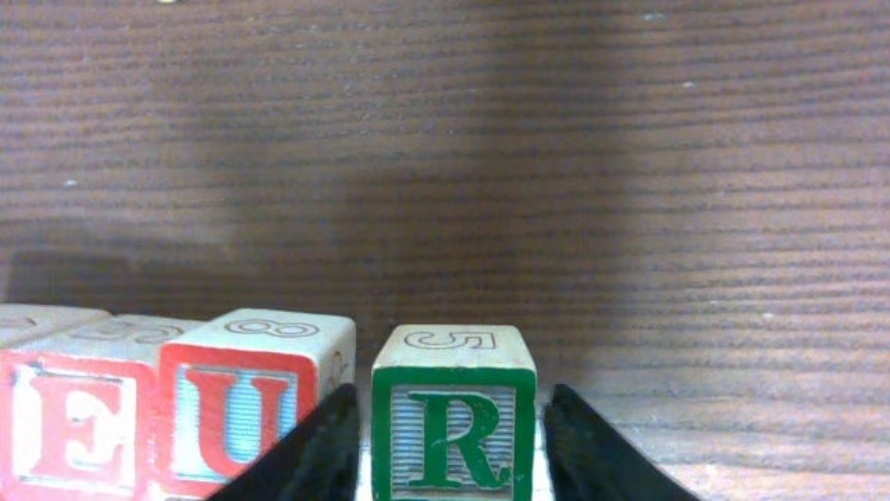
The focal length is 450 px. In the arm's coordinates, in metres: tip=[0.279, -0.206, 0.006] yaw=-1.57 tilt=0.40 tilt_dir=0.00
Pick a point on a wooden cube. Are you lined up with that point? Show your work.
Wooden cube: pixel (78, 373)
Going straight down, the gripper lands at: (443, 410)
Gap right in the picture ≈ -0.067 m
Gap up in the picture ≈ 0.011 m
Picture right, in the arm's axes = (cos(yaw), sin(yaw)) = (cos(-1.57), sin(-1.57)) = (0.001, -1.000)
Picture up, in the arm's axes = (-sin(yaw), cos(yaw)) = (1.000, 0.001)
Move = gap right × picture right + gap up × picture up = -0.067 × (0.001, -1.000) + 0.011 × (1.000, 0.001) = (0.011, 0.067) m
Goal = tip + move = (0.279, -0.206) + (0.011, 0.067) = (0.290, -0.139) m
Distance to move = √(0.011² + 0.067²) = 0.068 m
Lined up (within 0.02 m)? 0.068 ≥ 0.02, so no
